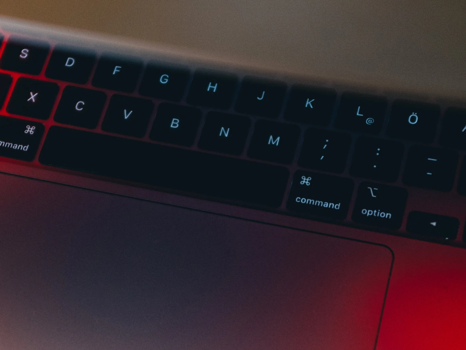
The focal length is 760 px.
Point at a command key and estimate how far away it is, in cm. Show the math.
Location: (319, 196)
Edge pixels: (289, 193), (351, 198)
Size in pixels = sqrt((351 - 289)^2 + (198 - 193)^2) = 62 px
Real size: about 2.2 cm
Distance from the camera = focal length * real size / size in pixels = 760 * 2.2 / 62 = 27.0 cm
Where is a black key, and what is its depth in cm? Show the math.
Location: (165, 167)
Edge pixels: (44, 145), (285, 188)
Size in pixels = sqrt((285 - 44)^2 + (188 - 145)^2) = 245 px
Real size: about 9.1 cm
Distance from the camera = focal length * real size / size in pixels = 760 * 9.1 / 245 = 28.2 cm
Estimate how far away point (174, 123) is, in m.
0.28
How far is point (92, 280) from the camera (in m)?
0.27
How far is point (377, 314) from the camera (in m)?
0.27
